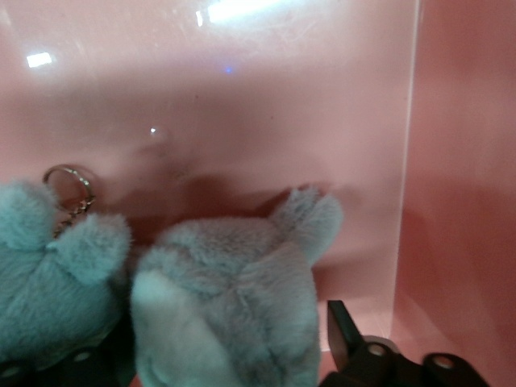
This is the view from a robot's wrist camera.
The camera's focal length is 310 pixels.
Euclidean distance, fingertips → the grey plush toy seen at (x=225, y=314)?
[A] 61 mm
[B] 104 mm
A
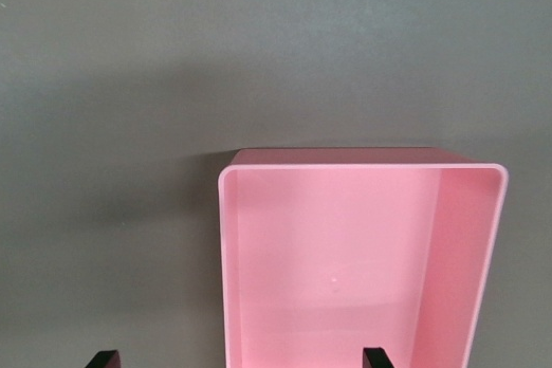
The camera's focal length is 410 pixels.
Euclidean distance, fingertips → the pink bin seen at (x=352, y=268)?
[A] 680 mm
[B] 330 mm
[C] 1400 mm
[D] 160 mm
B
